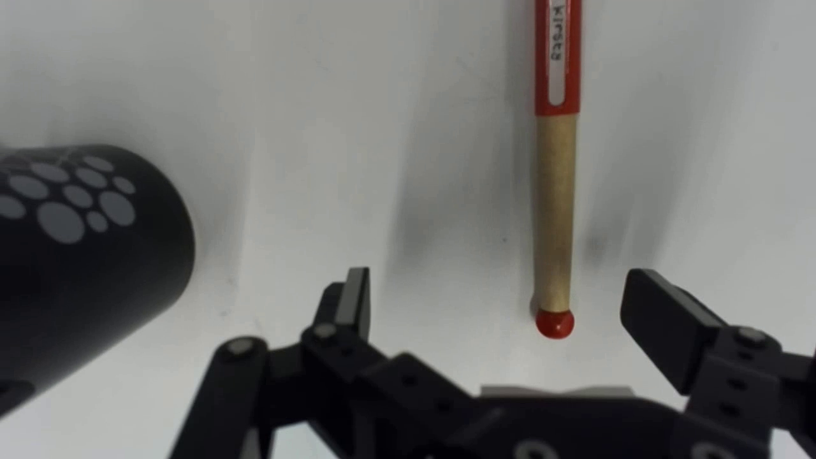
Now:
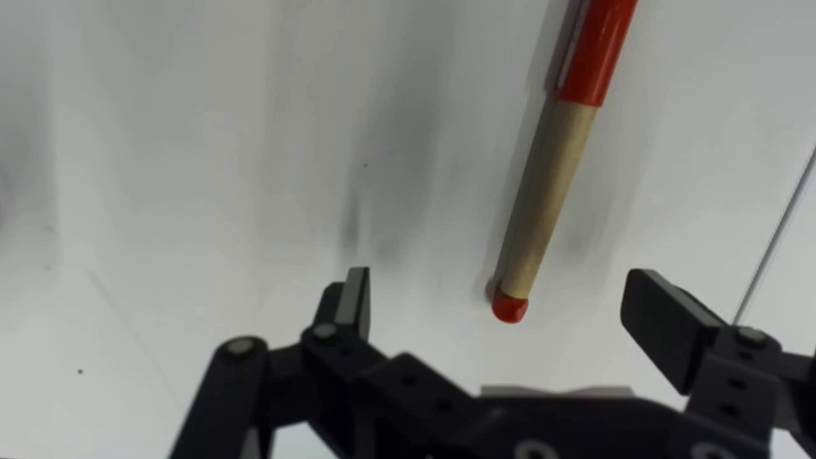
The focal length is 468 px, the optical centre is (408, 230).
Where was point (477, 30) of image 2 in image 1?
[611, 124]
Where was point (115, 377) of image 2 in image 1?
hidden
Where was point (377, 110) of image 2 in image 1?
[514, 191]
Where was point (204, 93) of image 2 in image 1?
[368, 174]
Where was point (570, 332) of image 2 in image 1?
hidden
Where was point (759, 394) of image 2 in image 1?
on the gripper
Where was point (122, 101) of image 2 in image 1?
[302, 179]
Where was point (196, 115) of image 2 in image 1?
[359, 192]
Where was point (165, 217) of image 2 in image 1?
[323, 276]
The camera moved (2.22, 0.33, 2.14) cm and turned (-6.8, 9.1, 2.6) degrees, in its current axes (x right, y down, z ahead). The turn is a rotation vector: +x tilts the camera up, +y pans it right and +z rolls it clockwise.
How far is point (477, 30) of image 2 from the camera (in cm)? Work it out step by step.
Match in image 1: (611, 124)
Lens distortion: small
Corrected for the turn = (611, 124) rotated by (6.8, -9.1, -2.6) degrees = (527, 64)
Shift in x = 527 - 477 = 50 px
Pixels from centre = 527 - 408 = 119 px
Depth = (focal length · move right - pixels from centre · move ahead) / shift = (468 · 2.22 - 119 · 2.14) / 50 = (1038.96 - 254.66) / 50 = 784.3 / 50 = 15.7 cm
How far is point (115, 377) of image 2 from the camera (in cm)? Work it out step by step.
Match in image 1: hidden, so can't triangulate
Depth ≈ 19.5 cm
